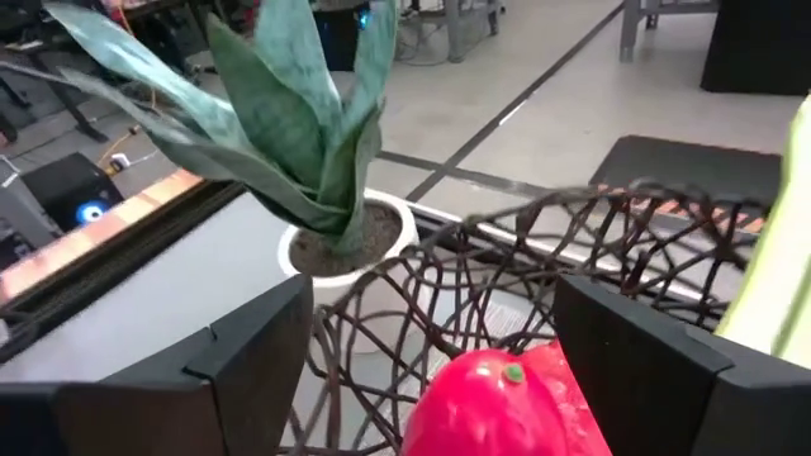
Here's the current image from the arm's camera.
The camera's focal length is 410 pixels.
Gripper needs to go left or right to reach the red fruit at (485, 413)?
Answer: right
